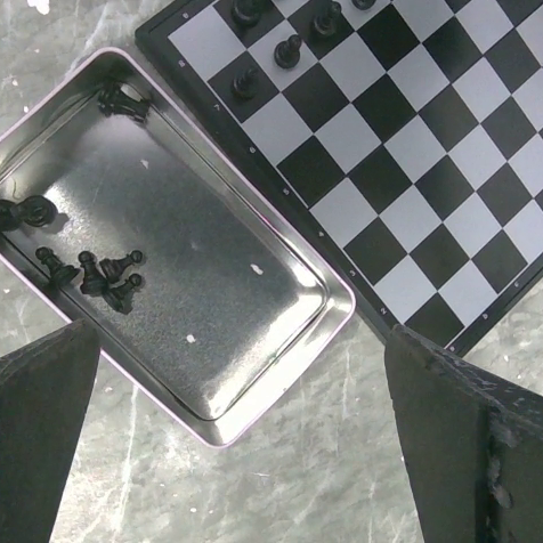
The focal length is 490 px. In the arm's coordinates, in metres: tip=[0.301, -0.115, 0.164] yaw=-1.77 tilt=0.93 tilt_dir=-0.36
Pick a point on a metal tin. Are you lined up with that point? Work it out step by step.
Metal tin: pixel (242, 302)
Where the gripper would land if it went straight down: (197, 305)
Error right in the image ≈ 0.028 m
Error up in the image ≈ 0.002 m
Image right, in the arm's axes = (cos(yaw), sin(yaw)) = (cos(-1.77), sin(-1.77)) = (-0.198, -0.980)
Image up, in the arm's axes = (-sin(yaw), cos(yaw)) = (0.980, -0.198)
Move = error right * image right + error up * image up = 0.028 * (-0.198, -0.980) + 0.002 * (0.980, -0.198) = (-0.004, -0.028) m
Target = tip + move = (0.301, -0.115) + (-0.004, -0.028) = (0.297, -0.143) m
Distance to move = sqrt((-0.004)^2 + (-0.028)^2) = 0.028 m
Lined up (within 0.02 m)? 0.028 >= 0.02, so no
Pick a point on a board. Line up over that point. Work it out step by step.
Board: pixel (461, 126)
Where the gripper would land if it went straight down: (197, 305)
Error right in the image ≈ 0.168 m
Error up in the image ≈ 0.118 m
Image right, in the arm's axes = (cos(yaw), sin(yaw)) = (cos(-1.77), sin(-1.77)) = (-0.198, -0.980)
Image up, in the arm's axes = (-sin(yaw), cos(yaw)) = (0.980, -0.198)
Move = error right * image right + error up * image up = 0.168 * (-0.198, -0.980) + 0.118 * (0.980, -0.198) = (0.082, -0.188) m
Target = tip + move = (0.301, -0.115) + (0.082, -0.188) = (0.383, -0.303) m
Distance to move = sqrt(0.082^2 + (-0.188)^2) = 0.205 m
Lined up already (within 0.02 m)? 0.205 >= 0.02, so no
